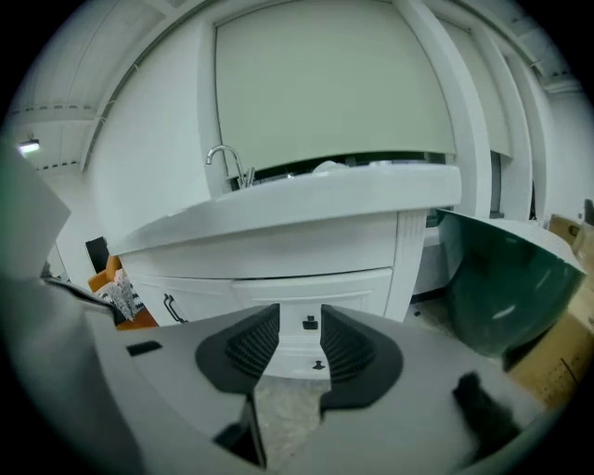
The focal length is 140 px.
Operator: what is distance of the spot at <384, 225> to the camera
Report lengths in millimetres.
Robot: The camera is 177mm from the spot at <384, 225>.
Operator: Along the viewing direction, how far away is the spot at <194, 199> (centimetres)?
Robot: The spot at <194, 199> sits about 73.0cm away.
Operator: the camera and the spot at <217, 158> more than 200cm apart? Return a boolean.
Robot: false
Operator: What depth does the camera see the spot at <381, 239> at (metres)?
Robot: I'd estimate 0.185m.
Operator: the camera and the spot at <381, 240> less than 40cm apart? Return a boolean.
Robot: true
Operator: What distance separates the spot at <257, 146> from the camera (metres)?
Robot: Roughly 0.765m from the viewpoint.
